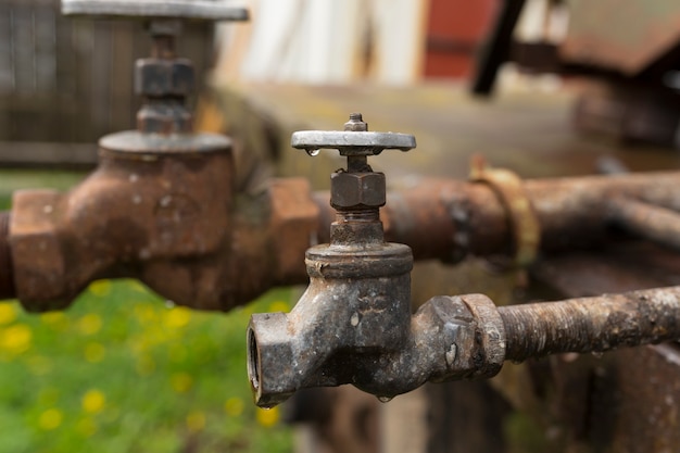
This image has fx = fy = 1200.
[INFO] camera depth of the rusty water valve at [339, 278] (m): 0.457
